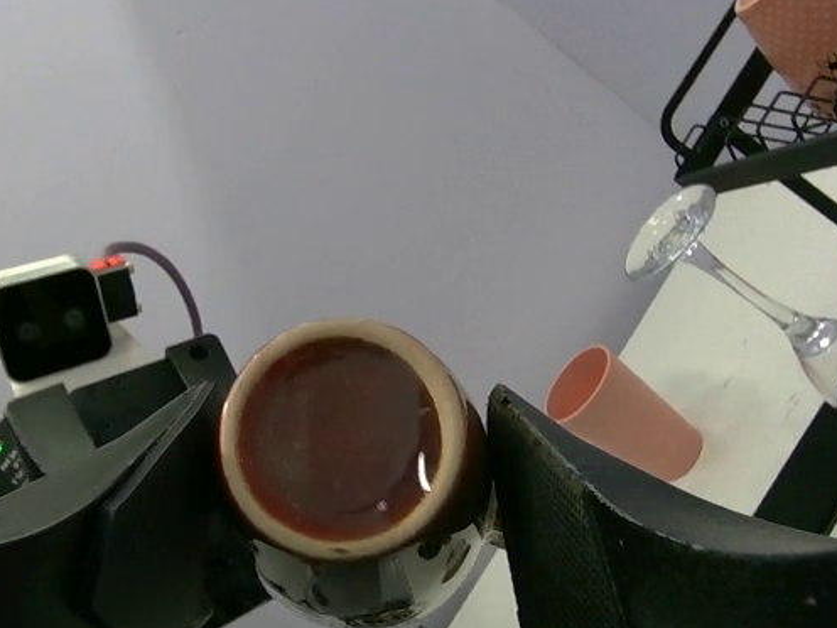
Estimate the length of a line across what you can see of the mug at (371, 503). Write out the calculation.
Real size ~ 5.9 cm
Endpoints: (300, 325), (417, 616)
Size in pixels = sqrt((417 - 300)**2 + (616 - 325)**2) = 314 px
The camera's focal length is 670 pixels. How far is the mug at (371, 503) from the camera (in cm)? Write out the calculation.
Depth = focal length * real size / size in pixels = 670 * 5.9 / 314 = 12.6 cm
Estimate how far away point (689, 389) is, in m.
0.685
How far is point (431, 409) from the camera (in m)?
0.116
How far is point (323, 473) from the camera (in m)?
0.114
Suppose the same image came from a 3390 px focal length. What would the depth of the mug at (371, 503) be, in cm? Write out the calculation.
Depth = focal length * real size / size in pixels = 3390 * 5.9 / 314 = 63.7 cm
